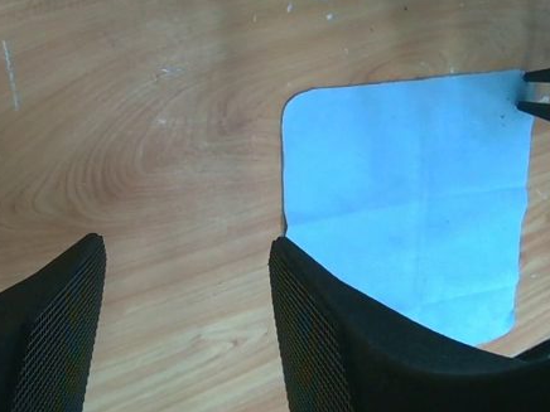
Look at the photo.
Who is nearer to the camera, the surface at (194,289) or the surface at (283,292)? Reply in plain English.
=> Weighing the surface at (194,289) against the surface at (283,292) for camera distance, the nearer is the surface at (283,292).
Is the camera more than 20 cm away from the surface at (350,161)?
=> yes
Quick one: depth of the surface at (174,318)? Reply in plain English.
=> From where the picture was taken, the surface at (174,318) is about 21.9 cm away.
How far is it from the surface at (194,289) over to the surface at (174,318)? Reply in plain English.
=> In the real scene, the surface at (194,289) and the surface at (174,318) are separated by 1.4 cm, point to point.
